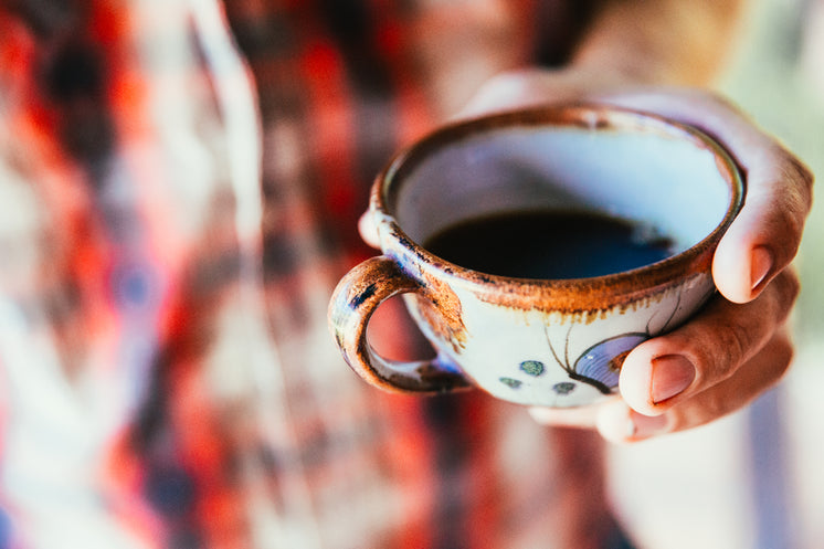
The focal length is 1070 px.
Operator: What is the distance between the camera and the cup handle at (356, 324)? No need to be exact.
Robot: 27 cm
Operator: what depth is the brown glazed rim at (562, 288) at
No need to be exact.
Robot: 26 cm
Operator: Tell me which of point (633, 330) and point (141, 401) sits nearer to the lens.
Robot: point (633, 330)
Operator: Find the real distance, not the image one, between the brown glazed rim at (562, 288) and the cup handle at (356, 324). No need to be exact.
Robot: 5 cm
